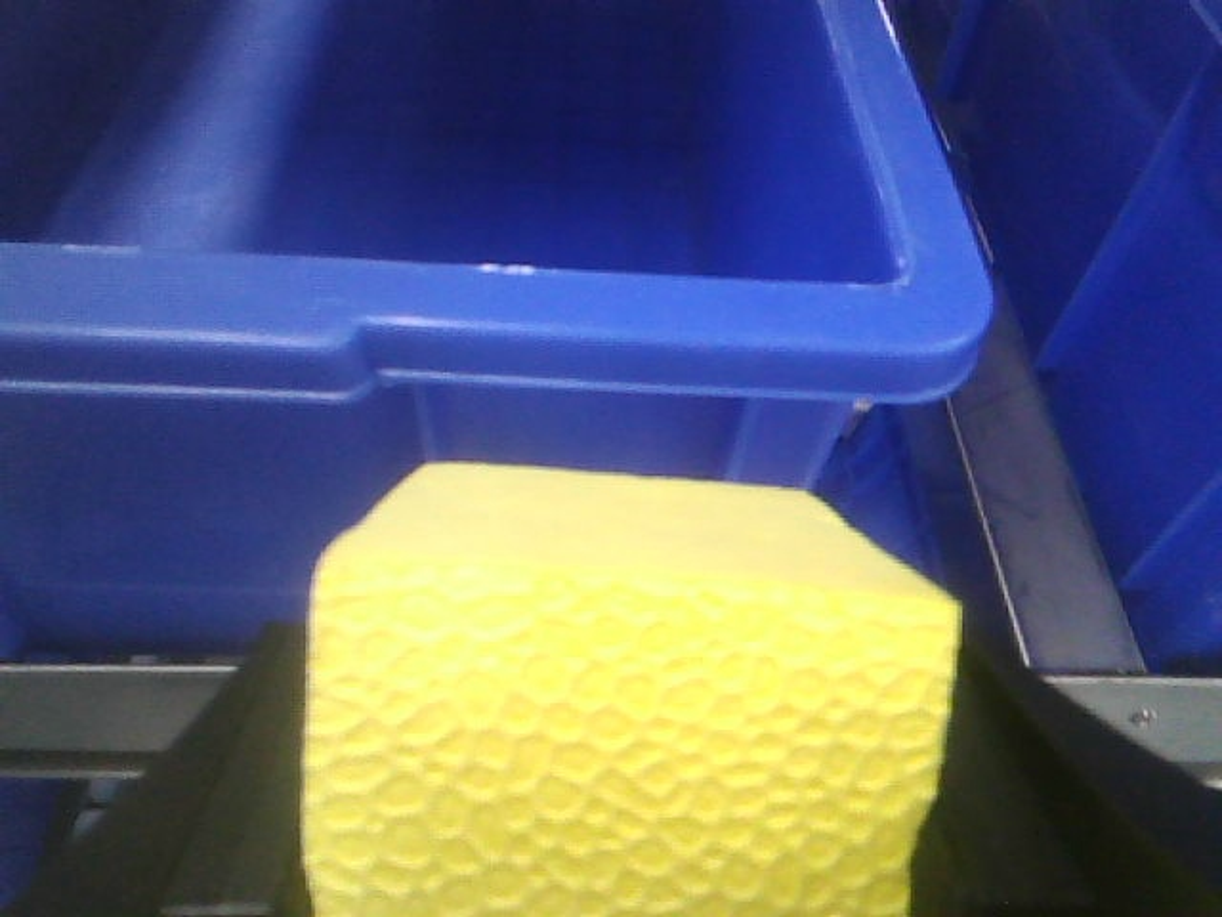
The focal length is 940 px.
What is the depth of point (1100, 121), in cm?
34.2
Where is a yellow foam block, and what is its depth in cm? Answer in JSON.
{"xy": [604, 692], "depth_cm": 7.8}
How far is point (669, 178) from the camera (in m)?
0.498
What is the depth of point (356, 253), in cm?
44.6
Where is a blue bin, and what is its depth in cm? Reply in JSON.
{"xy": [451, 191], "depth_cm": 48.2}
